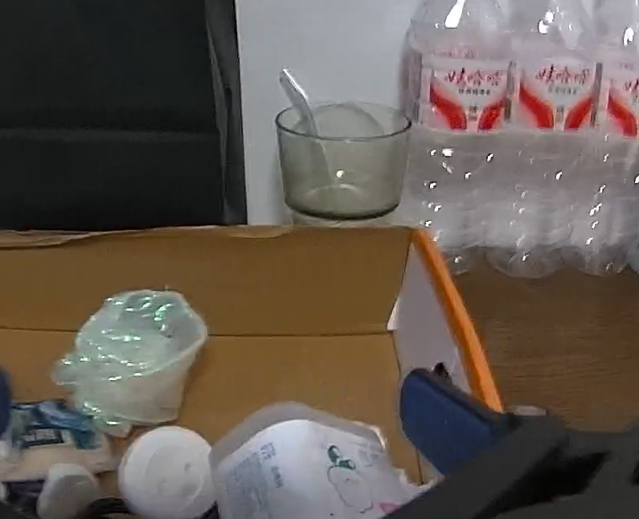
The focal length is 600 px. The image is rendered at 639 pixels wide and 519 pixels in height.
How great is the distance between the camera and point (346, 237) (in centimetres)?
31.7

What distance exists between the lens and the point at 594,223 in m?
0.41

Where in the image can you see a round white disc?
[169,476]

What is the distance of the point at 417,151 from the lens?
14.73 inches

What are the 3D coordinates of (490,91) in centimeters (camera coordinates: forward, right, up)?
(34.9, 10.8, 10.0)

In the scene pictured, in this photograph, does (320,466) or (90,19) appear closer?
(320,466)

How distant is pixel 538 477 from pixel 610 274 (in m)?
0.39

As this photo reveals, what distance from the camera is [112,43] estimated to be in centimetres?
27.2

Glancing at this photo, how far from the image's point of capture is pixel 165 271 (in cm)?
32.1

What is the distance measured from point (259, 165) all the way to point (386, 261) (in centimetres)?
14.3

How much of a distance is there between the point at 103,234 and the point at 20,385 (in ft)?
0.32

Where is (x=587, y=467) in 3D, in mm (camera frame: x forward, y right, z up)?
(83, 43, -32)

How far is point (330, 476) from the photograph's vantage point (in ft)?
0.55

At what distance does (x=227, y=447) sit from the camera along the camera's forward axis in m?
0.18

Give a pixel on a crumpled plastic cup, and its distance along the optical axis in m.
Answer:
(137, 360), 0.261 m

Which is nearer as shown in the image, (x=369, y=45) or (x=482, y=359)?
(x=482, y=359)

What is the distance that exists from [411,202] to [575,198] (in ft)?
0.40

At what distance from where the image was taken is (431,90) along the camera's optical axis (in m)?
0.35
